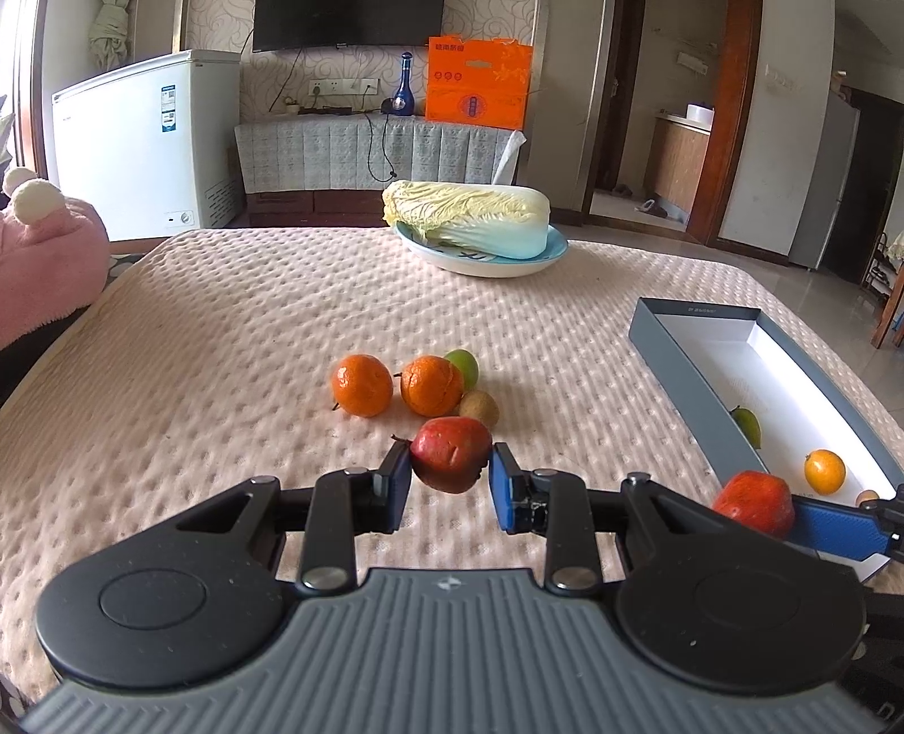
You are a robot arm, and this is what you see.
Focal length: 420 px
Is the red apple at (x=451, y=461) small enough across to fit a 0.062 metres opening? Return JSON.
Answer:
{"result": true}
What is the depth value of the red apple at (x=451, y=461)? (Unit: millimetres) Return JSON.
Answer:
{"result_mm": 139}
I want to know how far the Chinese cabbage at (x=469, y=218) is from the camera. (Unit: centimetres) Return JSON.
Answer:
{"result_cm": 44.5}
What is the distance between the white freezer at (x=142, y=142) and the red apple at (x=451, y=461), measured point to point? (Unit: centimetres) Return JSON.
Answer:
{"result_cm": 186.4}
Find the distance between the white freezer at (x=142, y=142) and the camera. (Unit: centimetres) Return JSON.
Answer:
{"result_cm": 119.9}
